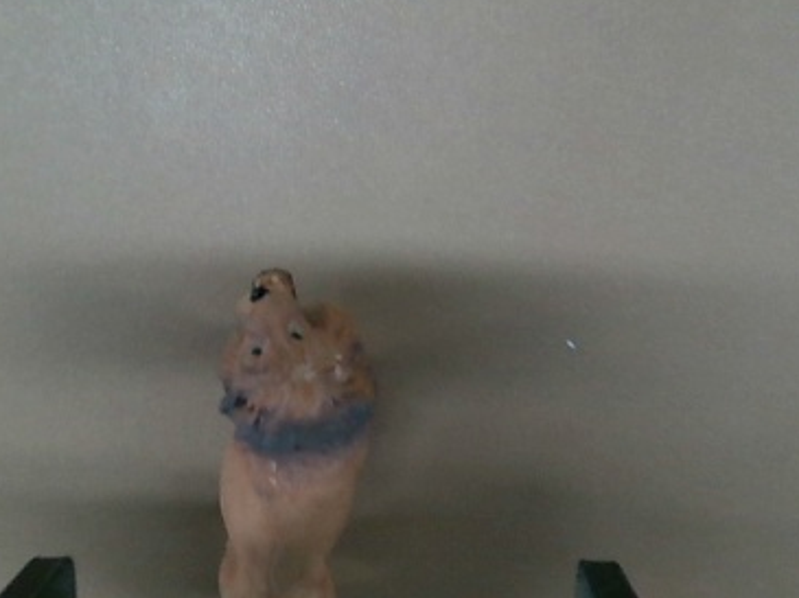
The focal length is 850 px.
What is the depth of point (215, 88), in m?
0.224
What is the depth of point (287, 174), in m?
0.229
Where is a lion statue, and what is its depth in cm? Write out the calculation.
Location: (296, 480)
Opposite edges: (219, 483), (357, 483)
Size in the image = 357 − 219 = 138 px
Actual size ≈ 3.2 cm
Distance from the camera = focal length × actual size ÷ size in the image = 850 × 3.2 ÷ 138 = 19.7 cm
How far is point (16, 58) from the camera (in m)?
0.220
